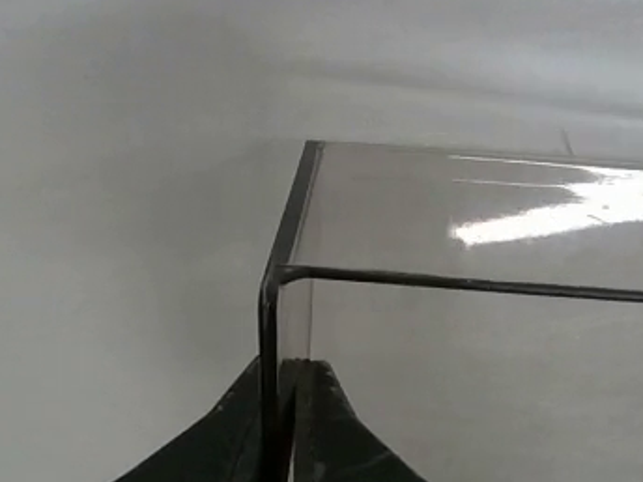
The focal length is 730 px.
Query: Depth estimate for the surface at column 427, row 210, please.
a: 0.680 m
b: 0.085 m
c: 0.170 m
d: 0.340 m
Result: c
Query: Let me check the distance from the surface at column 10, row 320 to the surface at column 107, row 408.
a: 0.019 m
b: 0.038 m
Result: b
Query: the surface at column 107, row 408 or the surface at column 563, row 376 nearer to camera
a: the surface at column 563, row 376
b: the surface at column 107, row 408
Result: a
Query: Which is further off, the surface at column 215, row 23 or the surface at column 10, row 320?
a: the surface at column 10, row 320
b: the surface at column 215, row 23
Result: a
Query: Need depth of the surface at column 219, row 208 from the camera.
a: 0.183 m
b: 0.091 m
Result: a
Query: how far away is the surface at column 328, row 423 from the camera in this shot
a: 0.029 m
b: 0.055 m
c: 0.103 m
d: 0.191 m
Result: c
